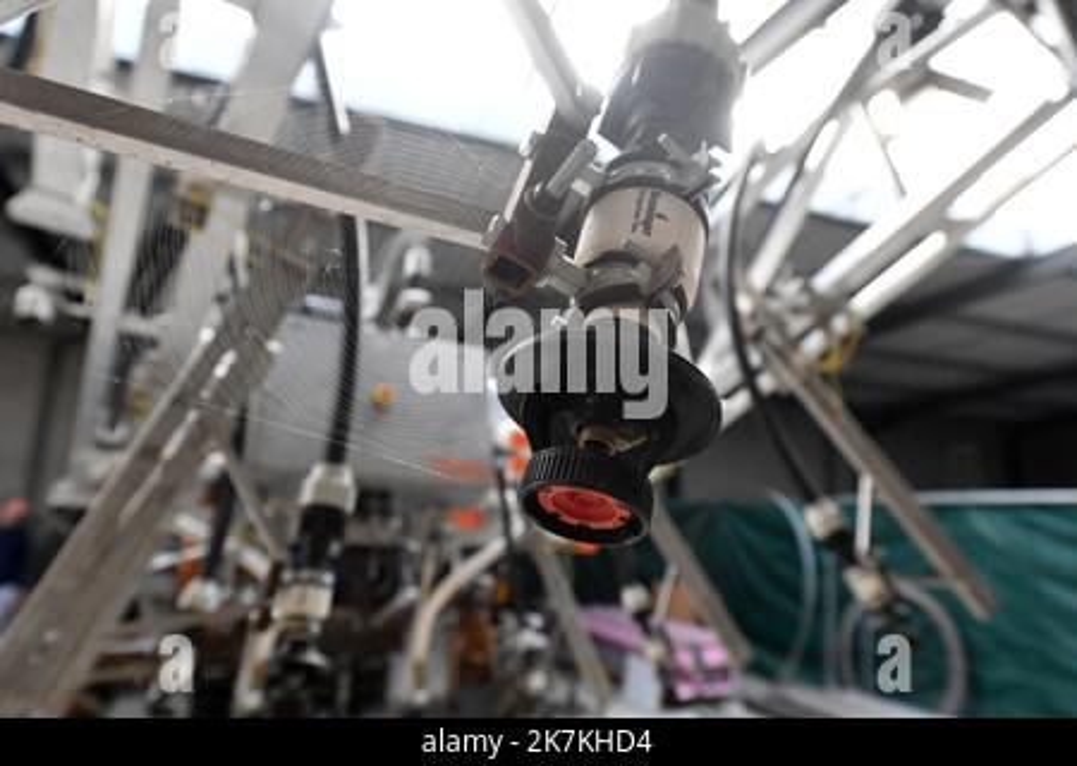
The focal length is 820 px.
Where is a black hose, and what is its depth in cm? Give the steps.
Position in the image: (743, 355)
Edges: (745, 168), (807, 501)
Apparent size = √((807 - 745)² + (501 - 168)²) = 339 px
Physical size ≈ 28.5 cm
Distance = focal length × physical size / apparent size = 820 × 28.5 / 339 = 68.9 cm
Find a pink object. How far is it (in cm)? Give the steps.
Position in the image: (688, 652)
Edges: (585, 611), (735, 683)
Apparent size = √((735 - 585)² + (683 - 611)²) = 166 px
Physical size ≈ 21.5 cm
Distance = focal length × physical size / apparent size = 820 × 21.5 / 166 = 106.2 cm
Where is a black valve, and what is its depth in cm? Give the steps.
Position in the image: (604, 424)
Edges: (577, 539), (625, 321)
Apparent size = √((625 - 577)² + (539 - 321)²) = 223 px
Physical size ≈ 8.9 cm
Distance = focal length × physical size / apparent size = 820 × 8.9 / 223 = 32.7 cm
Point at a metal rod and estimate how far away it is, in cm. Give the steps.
Position in the image: (881, 477)
Edges: (764, 338), (992, 611)
Apparent size = √((992 - 764)² + (611 - 338)²) = 356 px
Physical size ≈ 30.0 cm
Distance = focal length × physical size / apparent size = 820 × 30.0 / 356 = 69.1 cm
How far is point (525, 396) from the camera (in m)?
0.336
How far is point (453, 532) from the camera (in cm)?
112.0
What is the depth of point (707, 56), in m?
0.361
